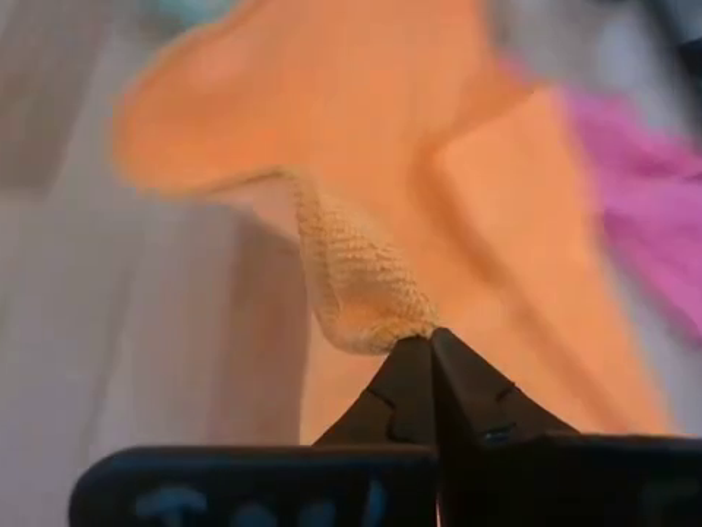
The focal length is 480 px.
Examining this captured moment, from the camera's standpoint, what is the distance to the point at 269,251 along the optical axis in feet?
0.84

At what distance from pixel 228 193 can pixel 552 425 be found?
0.23m

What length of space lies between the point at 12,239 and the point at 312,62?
0.642 feet

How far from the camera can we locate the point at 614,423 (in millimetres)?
266

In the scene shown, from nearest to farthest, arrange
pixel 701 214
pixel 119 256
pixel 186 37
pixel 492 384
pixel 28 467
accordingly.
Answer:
pixel 492 384 < pixel 28 467 < pixel 119 256 < pixel 186 37 < pixel 701 214

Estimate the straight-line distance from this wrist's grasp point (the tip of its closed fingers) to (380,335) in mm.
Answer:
13

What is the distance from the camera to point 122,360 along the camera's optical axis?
211 mm

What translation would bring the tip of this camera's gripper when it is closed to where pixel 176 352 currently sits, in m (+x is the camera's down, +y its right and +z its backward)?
(0.021, -0.095, -0.111)

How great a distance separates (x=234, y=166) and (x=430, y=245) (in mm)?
122

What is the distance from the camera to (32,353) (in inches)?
8.00

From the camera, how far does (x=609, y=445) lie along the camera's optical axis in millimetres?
35

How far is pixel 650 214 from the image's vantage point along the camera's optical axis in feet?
1.06

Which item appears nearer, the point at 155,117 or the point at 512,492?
the point at 512,492

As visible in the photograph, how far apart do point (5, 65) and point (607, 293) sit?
381 mm

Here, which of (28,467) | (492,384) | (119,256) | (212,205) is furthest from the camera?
(212,205)

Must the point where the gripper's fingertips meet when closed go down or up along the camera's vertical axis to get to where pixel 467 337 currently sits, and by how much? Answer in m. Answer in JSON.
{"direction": "down", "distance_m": 0.022}

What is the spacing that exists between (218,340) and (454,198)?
0.16 m

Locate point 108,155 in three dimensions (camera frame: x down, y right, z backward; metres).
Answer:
(-0.056, -0.126, -0.254)

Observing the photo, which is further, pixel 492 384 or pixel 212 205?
pixel 212 205

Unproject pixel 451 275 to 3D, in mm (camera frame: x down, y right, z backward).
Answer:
(7, 59, -278)

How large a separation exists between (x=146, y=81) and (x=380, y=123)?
141 millimetres

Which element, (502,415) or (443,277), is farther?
(443,277)

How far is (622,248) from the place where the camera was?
325 millimetres

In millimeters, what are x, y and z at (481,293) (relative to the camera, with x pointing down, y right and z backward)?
(18, 78, -279)

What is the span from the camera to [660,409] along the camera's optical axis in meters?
0.28

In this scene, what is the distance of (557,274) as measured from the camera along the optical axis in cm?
29.8

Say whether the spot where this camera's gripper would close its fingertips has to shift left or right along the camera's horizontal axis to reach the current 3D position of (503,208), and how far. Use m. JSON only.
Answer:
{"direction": "right", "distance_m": 0.082}
